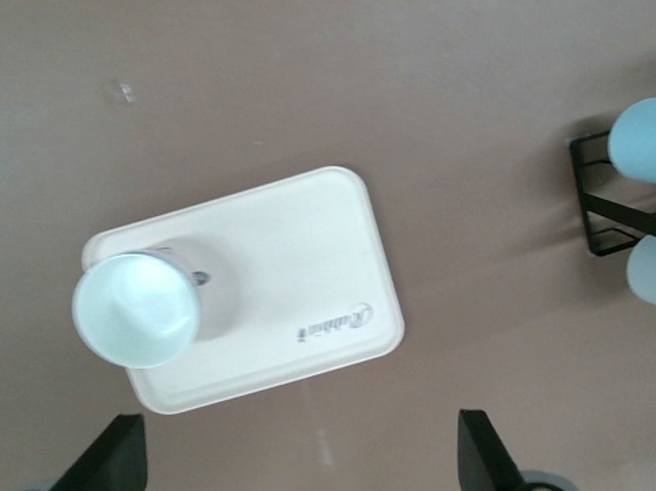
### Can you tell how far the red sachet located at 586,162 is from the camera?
I'd need a view that shows the red sachet, and this one doesn't.

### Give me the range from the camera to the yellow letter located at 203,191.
I can't find the yellow letter in this picture.

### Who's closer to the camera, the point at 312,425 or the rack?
the rack

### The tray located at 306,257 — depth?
22.4 inches

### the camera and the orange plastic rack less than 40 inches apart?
I can't tell, because I don't see any orange plastic rack.

